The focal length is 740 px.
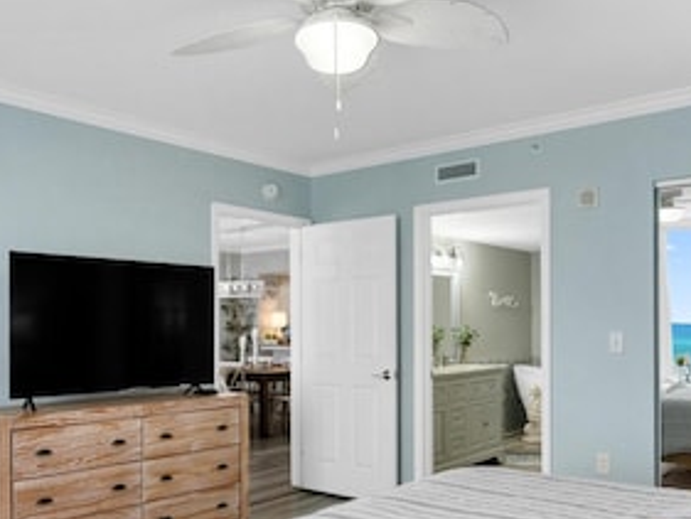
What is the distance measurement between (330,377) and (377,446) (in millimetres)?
642

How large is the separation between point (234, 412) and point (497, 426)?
11.9ft

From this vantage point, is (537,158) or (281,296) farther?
(281,296)

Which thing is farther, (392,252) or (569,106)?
(392,252)

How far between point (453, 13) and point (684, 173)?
2.27 meters

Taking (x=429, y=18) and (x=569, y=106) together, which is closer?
(x=429, y=18)

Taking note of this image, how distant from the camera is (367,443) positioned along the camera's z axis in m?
5.17

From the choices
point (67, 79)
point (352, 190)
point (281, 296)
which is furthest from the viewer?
point (281, 296)

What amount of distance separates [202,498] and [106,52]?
2.41 meters

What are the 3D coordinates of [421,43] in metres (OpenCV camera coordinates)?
(0.26, -0.73, 2.63)

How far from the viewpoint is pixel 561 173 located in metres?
4.56

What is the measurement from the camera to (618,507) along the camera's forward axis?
233 cm

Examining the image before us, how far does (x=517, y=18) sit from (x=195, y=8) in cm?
131

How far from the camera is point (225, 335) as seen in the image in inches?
402

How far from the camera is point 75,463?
3507 millimetres

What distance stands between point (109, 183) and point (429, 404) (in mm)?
2569

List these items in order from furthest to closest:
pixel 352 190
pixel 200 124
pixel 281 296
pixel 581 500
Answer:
pixel 281 296 → pixel 352 190 → pixel 200 124 → pixel 581 500

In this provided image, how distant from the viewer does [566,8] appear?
3.07 m

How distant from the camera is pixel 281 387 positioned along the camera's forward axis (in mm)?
8714

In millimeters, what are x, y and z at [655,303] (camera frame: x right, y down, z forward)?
(1720, 259, 4127)

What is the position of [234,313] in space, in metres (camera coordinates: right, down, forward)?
(-1.57, 0.79, 10.35)

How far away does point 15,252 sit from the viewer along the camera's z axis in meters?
3.74

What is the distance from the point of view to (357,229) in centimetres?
539
